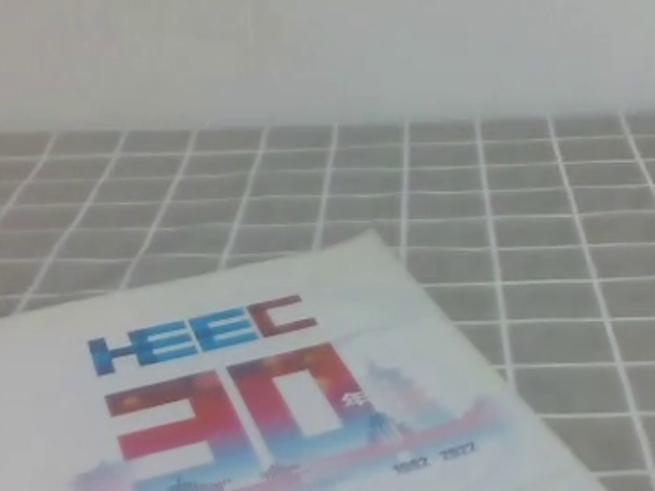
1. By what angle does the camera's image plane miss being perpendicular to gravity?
64°.
